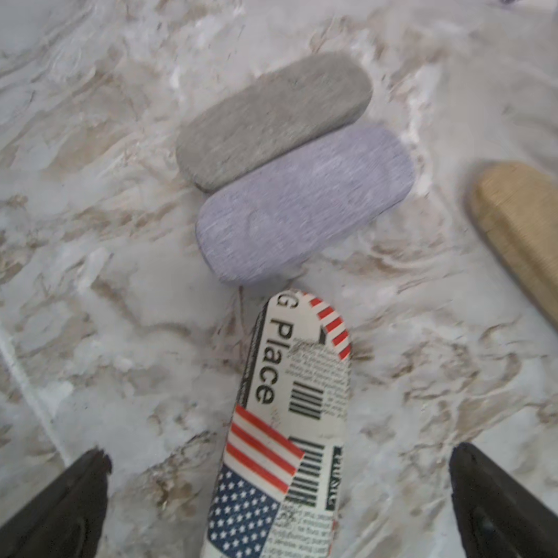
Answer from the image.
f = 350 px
Tool tip up/down in camera frame to the flag-print case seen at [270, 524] = Down.
the flag-print case depth along approach from the gripper tips = 1.2in.
